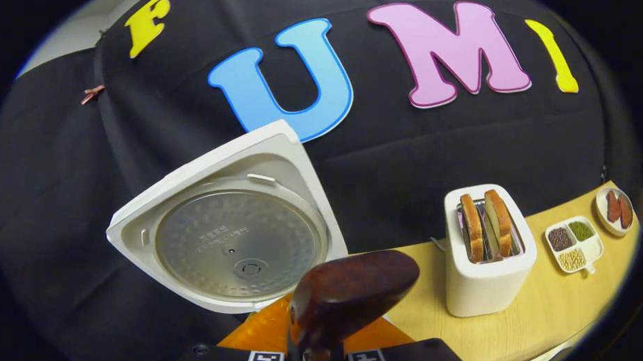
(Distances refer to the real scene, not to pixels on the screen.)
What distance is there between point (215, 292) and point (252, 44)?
53.6 cm

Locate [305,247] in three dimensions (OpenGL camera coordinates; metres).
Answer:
(-0.017, -0.081, -0.228)

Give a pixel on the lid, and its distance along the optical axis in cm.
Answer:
(231, 229), 20.5 cm

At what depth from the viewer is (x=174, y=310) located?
24.09 inches

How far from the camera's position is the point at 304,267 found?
0.786ft

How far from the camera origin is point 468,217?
0.239 meters

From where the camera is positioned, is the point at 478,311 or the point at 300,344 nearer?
the point at 300,344

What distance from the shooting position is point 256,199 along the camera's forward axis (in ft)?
0.633

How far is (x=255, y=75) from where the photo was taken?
41.5 centimetres

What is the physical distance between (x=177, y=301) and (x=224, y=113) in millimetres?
859

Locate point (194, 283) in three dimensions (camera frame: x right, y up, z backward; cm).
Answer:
(-16.4, -14.9, -22.1)

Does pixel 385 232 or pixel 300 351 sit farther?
pixel 385 232

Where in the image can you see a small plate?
(614,209)

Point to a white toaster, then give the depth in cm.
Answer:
[487,251], 22.4 cm

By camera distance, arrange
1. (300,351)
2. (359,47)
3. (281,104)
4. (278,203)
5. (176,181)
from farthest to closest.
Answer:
1. (281,104)
2. (359,47)
3. (278,203)
4. (176,181)
5. (300,351)

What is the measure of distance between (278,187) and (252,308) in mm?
213

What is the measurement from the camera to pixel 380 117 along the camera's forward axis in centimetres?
43.3

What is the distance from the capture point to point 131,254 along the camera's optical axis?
6.40 inches

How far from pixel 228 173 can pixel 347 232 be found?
0.440m

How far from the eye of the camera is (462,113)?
399 millimetres
